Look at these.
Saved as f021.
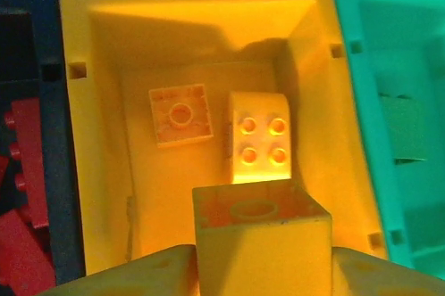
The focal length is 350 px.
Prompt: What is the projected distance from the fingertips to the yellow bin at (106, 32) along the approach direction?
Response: 9.2cm

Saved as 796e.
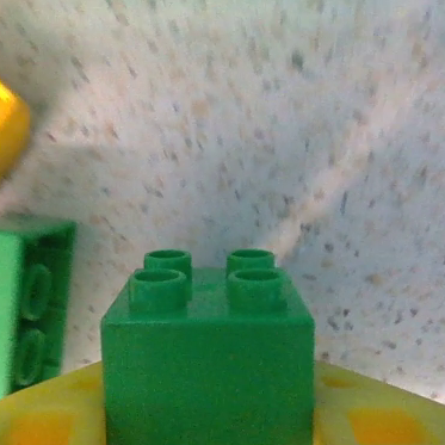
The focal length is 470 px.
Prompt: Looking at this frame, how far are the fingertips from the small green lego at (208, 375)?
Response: 2.5cm

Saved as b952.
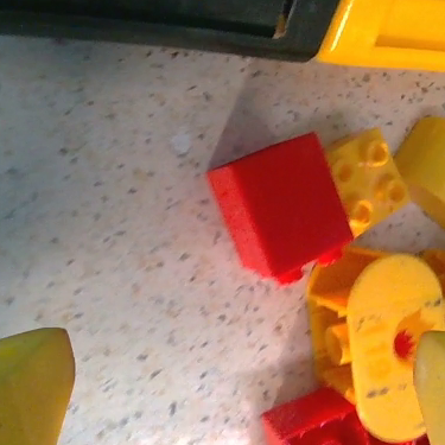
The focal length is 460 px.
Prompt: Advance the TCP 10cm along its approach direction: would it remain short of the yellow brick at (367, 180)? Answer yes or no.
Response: no

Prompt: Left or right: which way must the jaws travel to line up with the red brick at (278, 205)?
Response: right

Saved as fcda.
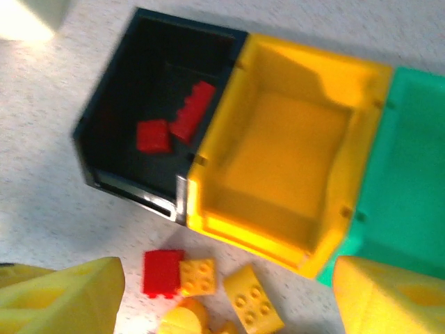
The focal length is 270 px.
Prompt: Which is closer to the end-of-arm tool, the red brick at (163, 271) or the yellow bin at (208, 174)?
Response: the yellow bin

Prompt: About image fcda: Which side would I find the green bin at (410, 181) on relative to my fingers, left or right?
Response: right

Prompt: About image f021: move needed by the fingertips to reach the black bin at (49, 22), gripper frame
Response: 8.4cm left, 5.2cm up and 7.3cm forward

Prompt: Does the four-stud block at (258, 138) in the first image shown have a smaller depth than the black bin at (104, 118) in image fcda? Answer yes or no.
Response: yes

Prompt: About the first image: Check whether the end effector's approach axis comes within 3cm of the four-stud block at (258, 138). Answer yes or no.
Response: yes

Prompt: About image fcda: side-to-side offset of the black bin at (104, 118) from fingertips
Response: 11.8cm left

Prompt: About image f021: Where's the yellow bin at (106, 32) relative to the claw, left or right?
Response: left

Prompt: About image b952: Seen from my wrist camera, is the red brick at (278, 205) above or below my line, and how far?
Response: 0.2cm up

